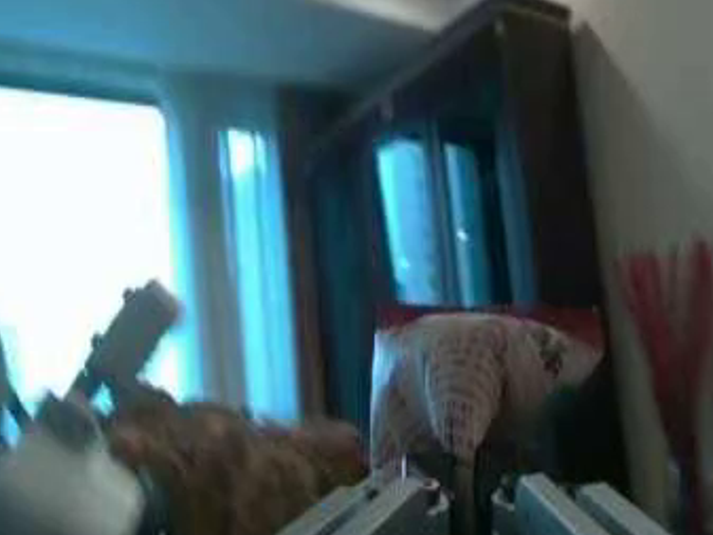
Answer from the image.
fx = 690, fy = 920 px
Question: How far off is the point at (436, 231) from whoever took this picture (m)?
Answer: 2.971 m

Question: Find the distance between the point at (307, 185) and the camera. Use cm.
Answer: 399.4 cm

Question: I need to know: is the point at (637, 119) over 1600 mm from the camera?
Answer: Yes

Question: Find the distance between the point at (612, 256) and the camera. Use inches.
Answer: 103.4 in

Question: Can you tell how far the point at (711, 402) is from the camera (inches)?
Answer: 89.7 in

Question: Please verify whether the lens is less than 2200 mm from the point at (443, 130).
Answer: No

